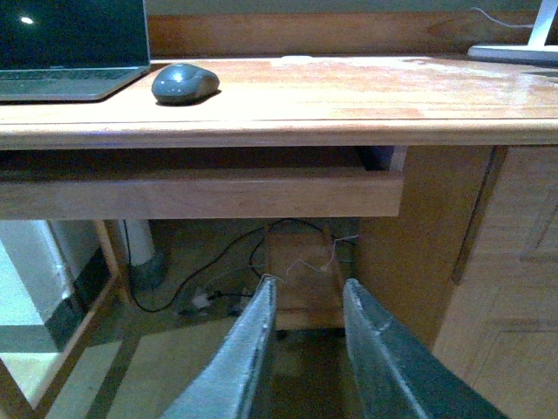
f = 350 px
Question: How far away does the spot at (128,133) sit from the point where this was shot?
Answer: 332 millimetres

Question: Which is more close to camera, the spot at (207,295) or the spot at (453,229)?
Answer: The spot at (453,229)

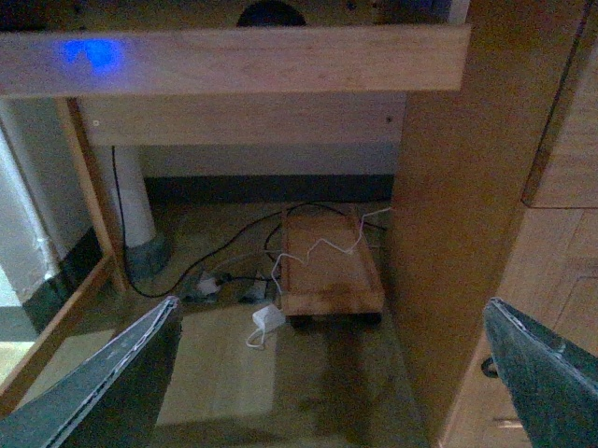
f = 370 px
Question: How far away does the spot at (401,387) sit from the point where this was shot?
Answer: 813 millimetres

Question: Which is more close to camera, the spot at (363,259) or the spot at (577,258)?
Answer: The spot at (577,258)

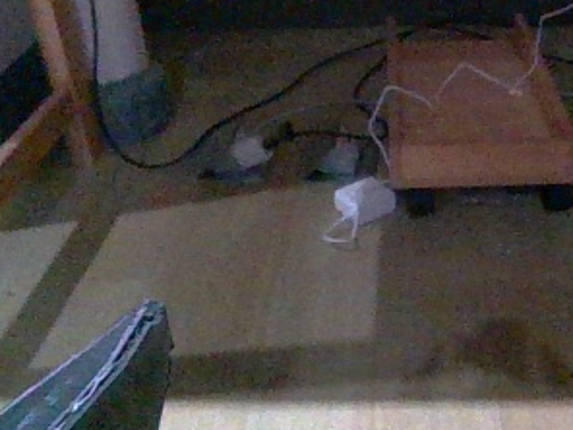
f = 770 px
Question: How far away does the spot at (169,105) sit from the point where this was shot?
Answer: 1350 millimetres

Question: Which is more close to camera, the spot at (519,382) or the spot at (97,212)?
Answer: The spot at (519,382)

